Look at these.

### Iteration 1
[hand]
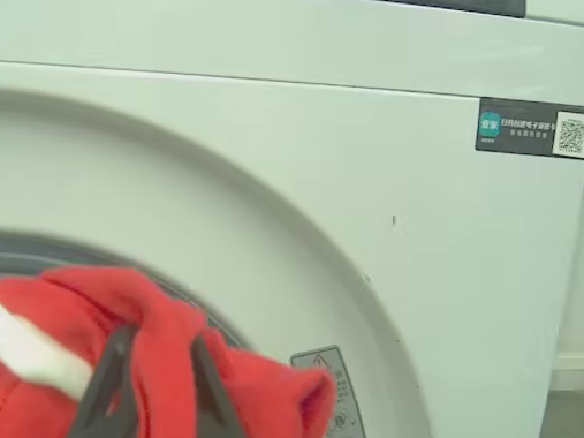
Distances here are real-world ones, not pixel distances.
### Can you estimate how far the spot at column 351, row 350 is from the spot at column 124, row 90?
17.5 centimeters

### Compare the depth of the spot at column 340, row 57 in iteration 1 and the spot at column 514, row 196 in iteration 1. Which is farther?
the spot at column 514, row 196 in iteration 1

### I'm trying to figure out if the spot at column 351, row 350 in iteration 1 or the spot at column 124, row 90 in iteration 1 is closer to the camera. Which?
the spot at column 124, row 90 in iteration 1


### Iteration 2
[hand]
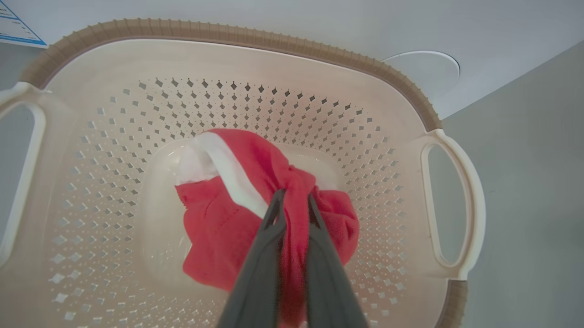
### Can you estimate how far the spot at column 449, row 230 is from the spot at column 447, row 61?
26.6 centimeters


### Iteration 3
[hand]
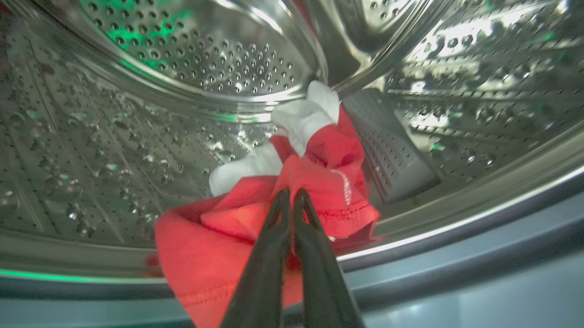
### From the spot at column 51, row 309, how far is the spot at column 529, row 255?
22.7 centimeters


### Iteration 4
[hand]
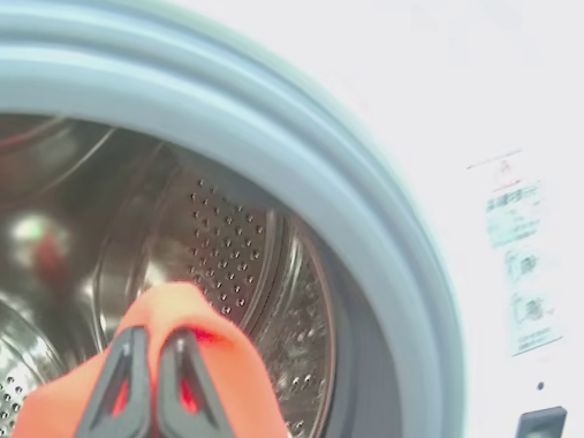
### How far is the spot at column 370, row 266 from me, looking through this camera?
19.2 centimeters

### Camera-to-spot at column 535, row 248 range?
21.6 centimeters

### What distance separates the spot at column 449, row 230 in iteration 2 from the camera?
36.9 centimeters

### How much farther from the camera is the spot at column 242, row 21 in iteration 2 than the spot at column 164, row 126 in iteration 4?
6.6 centimeters

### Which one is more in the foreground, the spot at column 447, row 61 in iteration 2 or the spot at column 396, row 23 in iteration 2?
the spot at column 396, row 23 in iteration 2

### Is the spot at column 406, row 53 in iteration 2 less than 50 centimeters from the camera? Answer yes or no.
yes

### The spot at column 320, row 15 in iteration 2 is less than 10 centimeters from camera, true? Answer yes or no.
no

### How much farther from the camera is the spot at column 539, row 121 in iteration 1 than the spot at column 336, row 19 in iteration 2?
9.7 centimeters

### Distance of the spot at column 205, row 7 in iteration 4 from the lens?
15.2 centimeters

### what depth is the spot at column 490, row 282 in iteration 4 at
21.4 centimeters

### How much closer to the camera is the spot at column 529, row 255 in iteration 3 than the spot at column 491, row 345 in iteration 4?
12.5 centimeters

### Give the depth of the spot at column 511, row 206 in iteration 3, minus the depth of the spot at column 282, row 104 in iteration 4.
-6.2 centimeters

